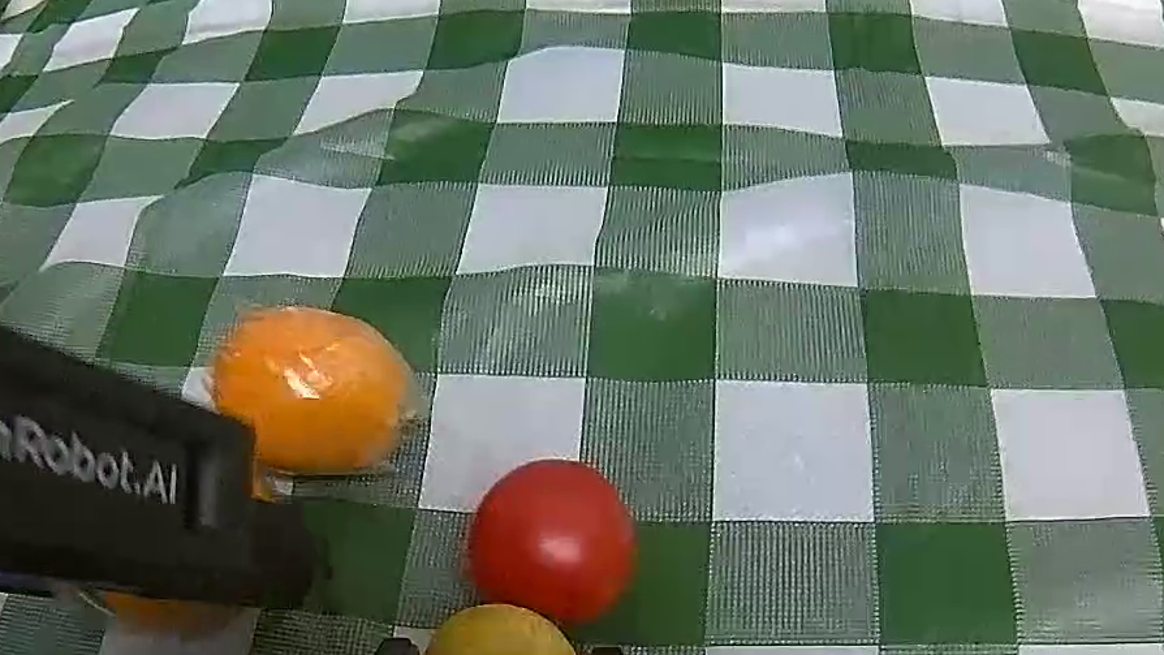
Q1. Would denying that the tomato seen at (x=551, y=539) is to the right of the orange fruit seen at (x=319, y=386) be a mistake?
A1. yes

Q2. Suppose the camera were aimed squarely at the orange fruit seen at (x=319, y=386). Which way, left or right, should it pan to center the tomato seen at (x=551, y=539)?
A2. right

